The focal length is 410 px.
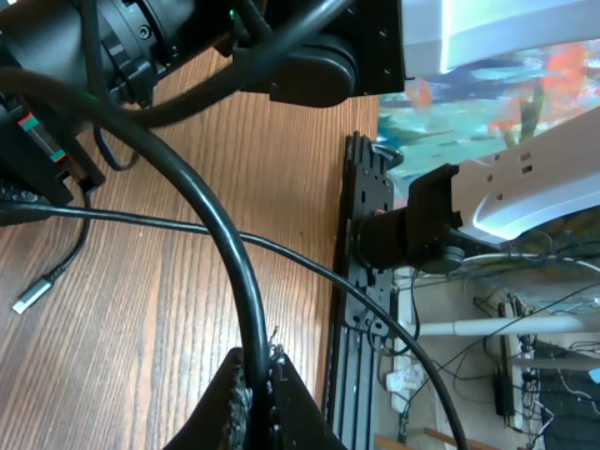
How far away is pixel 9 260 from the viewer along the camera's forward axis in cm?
27.6

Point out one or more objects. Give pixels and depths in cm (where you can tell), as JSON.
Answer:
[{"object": "black cable", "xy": [200, 214]}, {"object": "silver-tipped plug", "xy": [31, 296], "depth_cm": 27.7}, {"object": "black rail", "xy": [354, 356], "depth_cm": 44.7}]

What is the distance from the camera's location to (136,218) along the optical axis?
1.104 ft

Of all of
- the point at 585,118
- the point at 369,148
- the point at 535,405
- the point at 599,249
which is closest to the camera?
the point at 585,118

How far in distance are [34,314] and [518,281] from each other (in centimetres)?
220.8

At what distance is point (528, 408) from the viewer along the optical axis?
87.68 inches

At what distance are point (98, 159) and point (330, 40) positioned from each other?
9.76 inches

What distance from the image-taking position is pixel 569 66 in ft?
3.143

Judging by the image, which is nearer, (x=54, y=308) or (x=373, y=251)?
(x=54, y=308)

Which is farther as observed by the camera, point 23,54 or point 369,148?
point 369,148

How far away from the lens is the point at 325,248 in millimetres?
482

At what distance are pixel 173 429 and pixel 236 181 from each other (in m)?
0.238

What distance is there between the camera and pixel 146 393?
0.317 metres

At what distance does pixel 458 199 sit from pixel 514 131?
0.970 metres

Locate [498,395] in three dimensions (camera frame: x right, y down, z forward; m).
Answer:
(1.010, 0.875, 2.162)

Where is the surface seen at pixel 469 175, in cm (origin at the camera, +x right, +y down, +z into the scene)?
(13.9, -4.1, 34.8)

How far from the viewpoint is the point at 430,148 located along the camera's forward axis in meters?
1.277

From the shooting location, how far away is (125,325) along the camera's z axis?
318mm
